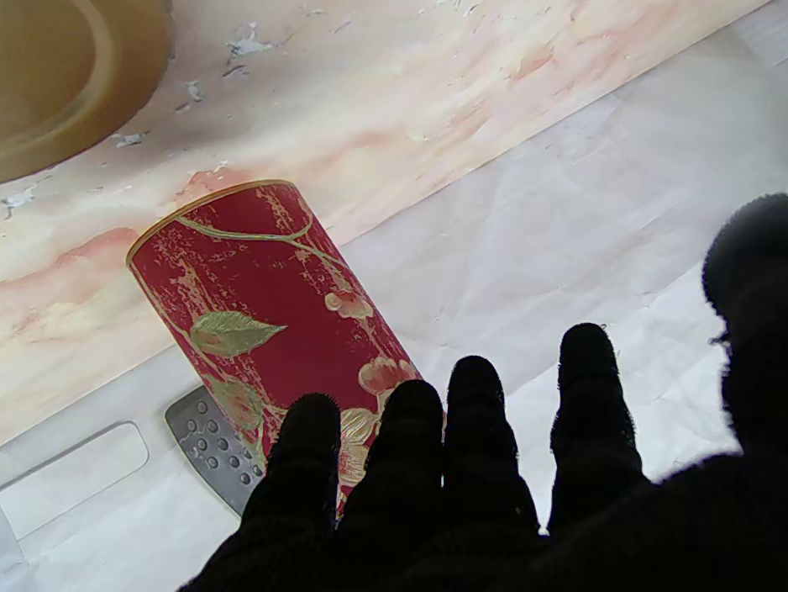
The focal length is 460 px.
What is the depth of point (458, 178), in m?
0.53
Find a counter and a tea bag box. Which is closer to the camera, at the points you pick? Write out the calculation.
Counter: at (409, 113), depth ≈ 27.8 cm
Tea bag box: at (266, 323), depth ≈ 22.8 cm
Comparison: 22.8 < 27.8
Closer to the camera: tea bag box
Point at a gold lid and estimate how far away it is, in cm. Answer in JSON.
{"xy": [15, 80], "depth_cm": 9.9}
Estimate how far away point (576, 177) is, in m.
0.59
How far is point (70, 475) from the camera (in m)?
0.38
